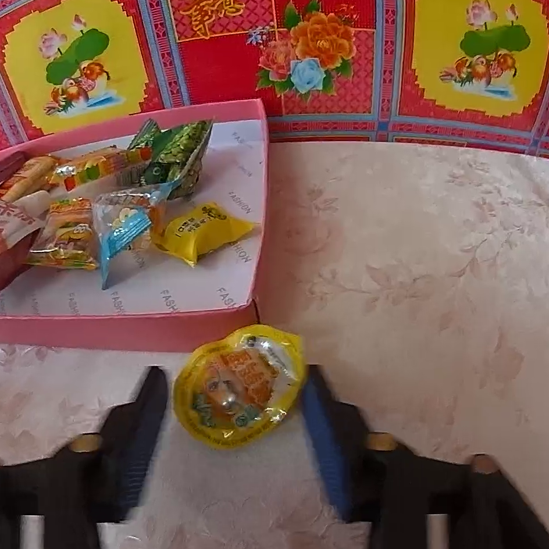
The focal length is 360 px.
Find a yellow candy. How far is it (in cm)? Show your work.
Position in the image: (206, 231)
Opposite edges: (161, 250), (236, 217)
Span in the image = √((236 - 161)² + (250 - 217)²) = 82 px
True span ≈ 3.9 cm
Depth = focal length × true span / span in the image = 360 × 3.9 / 82 = 17.1 cm
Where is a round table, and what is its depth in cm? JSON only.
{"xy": [468, 270], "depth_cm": 14.9}
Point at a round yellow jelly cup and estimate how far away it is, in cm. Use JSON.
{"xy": [239, 394], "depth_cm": 11.1}
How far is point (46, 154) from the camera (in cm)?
25.8
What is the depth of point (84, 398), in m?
0.135
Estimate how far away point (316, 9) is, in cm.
17.0
